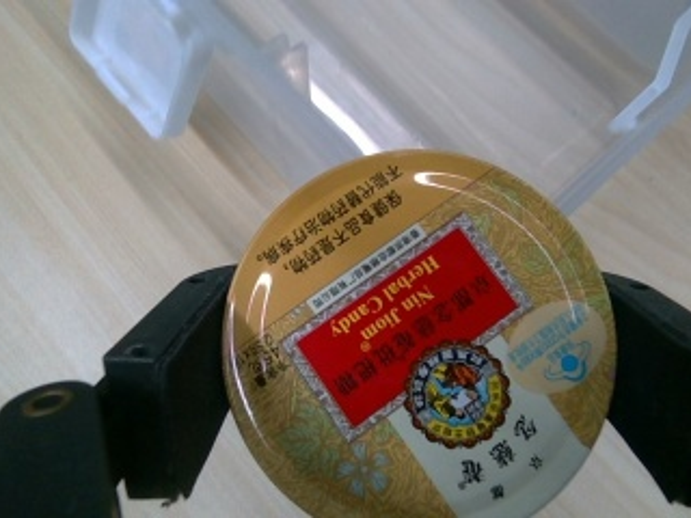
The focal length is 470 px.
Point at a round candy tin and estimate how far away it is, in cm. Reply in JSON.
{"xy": [422, 350], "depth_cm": 7.1}
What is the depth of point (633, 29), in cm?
28.6
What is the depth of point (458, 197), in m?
0.074
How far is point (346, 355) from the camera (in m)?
0.071
